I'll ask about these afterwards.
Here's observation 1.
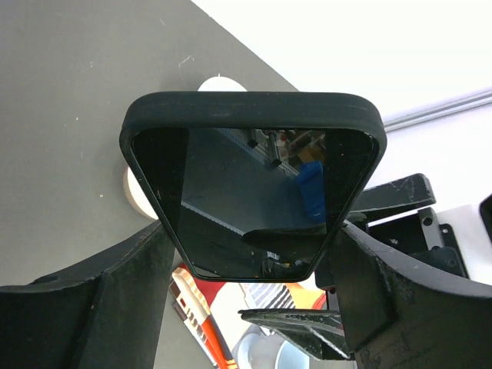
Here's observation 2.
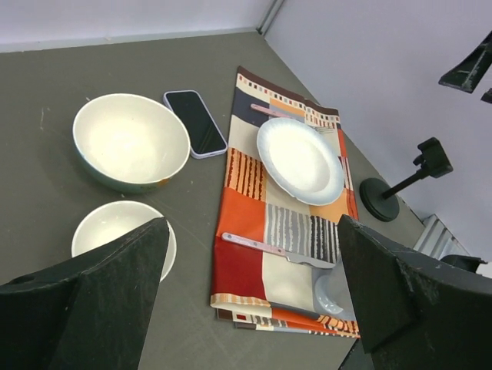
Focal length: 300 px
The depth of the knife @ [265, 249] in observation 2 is 49.9 cm.
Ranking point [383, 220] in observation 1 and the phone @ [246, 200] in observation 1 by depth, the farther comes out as point [383, 220] in observation 1.
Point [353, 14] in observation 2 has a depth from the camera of 73.5 cm.
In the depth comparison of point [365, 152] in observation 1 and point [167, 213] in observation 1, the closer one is point [365, 152] in observation 1.
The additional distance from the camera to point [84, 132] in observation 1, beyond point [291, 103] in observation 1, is 32.3 cm.
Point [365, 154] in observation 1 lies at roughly 8.4 cm from the camera.
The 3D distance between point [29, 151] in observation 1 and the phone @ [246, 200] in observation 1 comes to 35.9 cm.
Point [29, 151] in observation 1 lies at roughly 35.2 cm from the camera.
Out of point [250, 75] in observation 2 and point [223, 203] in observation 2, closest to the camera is point [223, 203] in observation 2.
